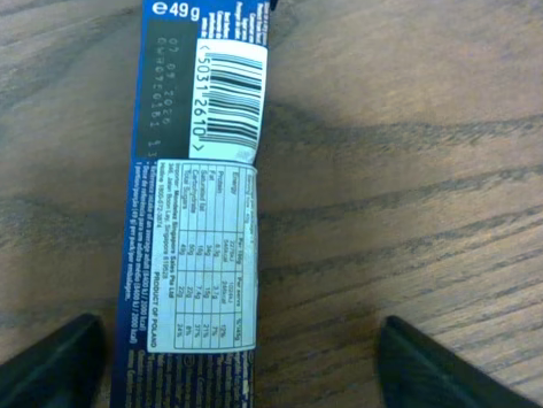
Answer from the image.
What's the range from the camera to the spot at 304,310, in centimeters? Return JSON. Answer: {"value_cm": 10.2}
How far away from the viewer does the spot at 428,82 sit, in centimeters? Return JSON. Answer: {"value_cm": 11.5}
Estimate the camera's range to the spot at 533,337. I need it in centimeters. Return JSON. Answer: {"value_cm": 10.8}
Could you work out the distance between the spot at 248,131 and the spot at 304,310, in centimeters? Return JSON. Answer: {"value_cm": 5.0}
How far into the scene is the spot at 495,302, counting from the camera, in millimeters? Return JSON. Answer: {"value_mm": 108}
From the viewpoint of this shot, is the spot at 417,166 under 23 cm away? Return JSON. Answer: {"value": true}
